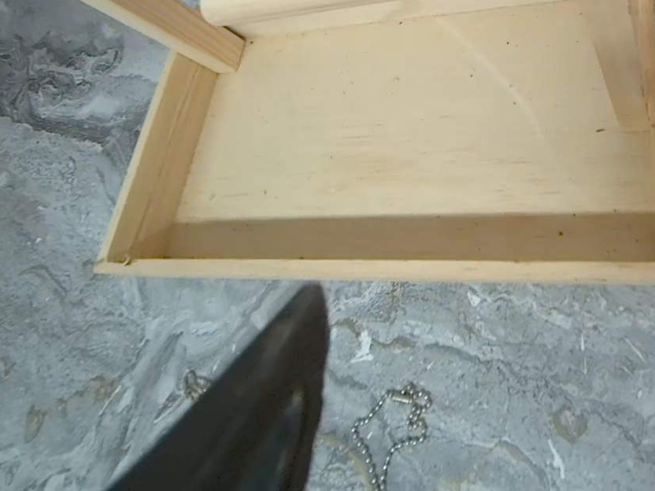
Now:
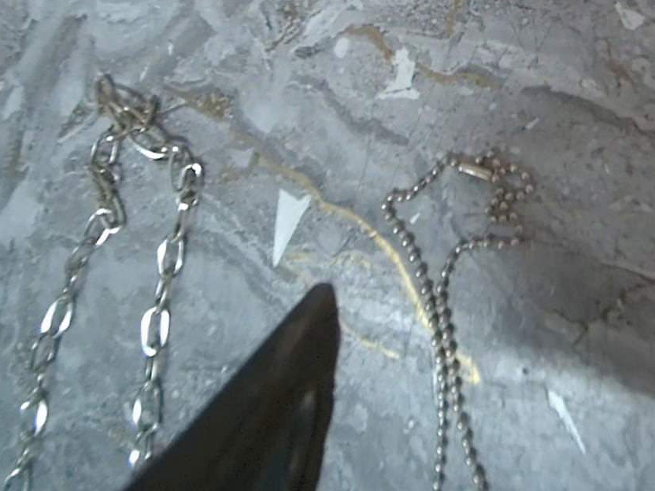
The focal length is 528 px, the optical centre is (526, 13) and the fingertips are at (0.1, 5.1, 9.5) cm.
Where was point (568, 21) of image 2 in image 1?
[446, 305]
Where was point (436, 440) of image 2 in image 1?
out of view
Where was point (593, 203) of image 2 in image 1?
[460, 408]
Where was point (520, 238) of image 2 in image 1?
[424, 437]
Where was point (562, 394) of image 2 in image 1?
out of view
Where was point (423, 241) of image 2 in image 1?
[373, 448]
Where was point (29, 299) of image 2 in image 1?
out of view
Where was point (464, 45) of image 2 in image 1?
[396, 324]
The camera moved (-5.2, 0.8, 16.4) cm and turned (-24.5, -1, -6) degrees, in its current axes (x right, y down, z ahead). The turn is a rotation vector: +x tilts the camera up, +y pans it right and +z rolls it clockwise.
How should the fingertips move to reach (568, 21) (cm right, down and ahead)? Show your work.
In image 1: (446, 305)
Lens distortion: small
Without the rotation = (446, 305) rotated by (24.5, 1, 6) degrees = (449, 46)
Shift in x = 449 − 568 = -119 px
Pixels from centre = 449 − 526 = -77 px
Depth = (focal length × move right − pixels from centre × move ahead) ÷ shift = (528 × (-5.2) − (-77) × 16.4) ÷ (-119) = (-2745.6 − (-1262.8)) ÷ (-119) = -1482.8 ÷ (-119) = 12.5 cm
Right of the camera = (x − centre x) × depth ÷ focal length = (568 − 526) × 12.5 ÷ 528 = 1.0 cm
Down from the camera = (y − centre y) × depth ÷ focal length = (21 − 13) × 12.5 ÷ 528 = 0.2 cm
From the fingertips = (right, down, depth) − fingertips = (1.0, 0.2, 12.5) − (0.1, 5.1, 9.5) = (0.9, -4.9, 3.0) cm
Between the fingers? no
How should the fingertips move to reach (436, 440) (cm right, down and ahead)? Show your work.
In image 1: out of view, so can't triangulate
Depth by eye ≈ 12.8 cm
Right of the camera ≈ -2.2 cm
Down from the camera ≈ 9.7 cm
From the fingertips = (right, down, depth) − fingertips = (-2.2, 9.7, 12.8) − (0.1, 5.1, 9.5) = (-2.3, 4.6, 3.3) cm
Between the fingers? no
